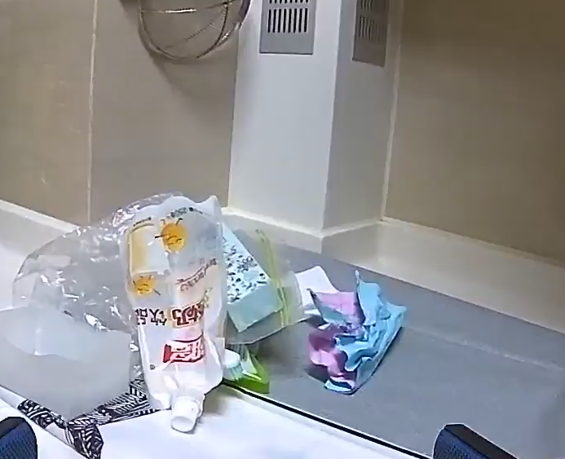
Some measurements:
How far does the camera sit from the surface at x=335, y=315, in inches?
20.5 inches
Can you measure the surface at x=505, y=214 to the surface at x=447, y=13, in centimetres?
27.0 centimetres
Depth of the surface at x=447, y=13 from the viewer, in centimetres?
74.5 centimetres
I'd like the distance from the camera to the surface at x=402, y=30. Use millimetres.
785 millimetres
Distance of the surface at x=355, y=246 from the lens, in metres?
0.794 metres
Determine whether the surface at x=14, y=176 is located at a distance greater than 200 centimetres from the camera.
no
